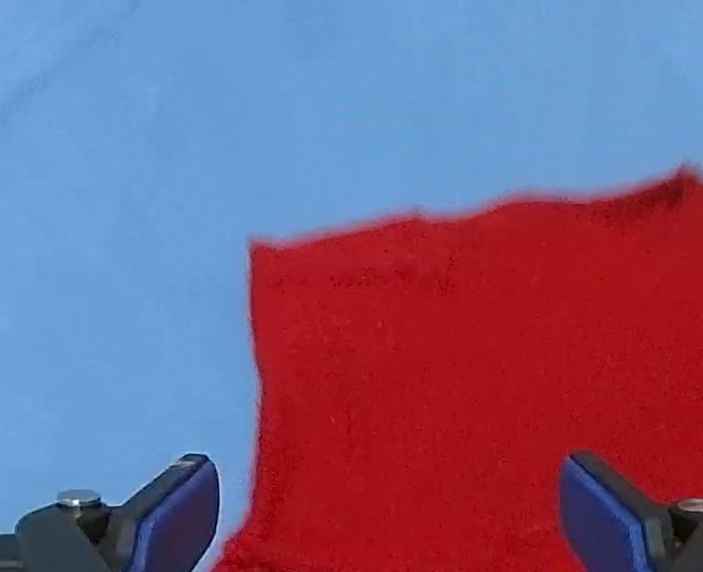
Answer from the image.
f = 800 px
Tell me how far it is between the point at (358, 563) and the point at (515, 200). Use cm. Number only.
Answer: 19.5
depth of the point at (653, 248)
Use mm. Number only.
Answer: 351
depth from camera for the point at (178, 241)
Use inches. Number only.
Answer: 13.9
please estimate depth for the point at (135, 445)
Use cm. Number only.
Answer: 28.1
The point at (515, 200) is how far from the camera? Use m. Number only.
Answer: 0.373
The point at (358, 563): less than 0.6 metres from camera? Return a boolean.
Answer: True
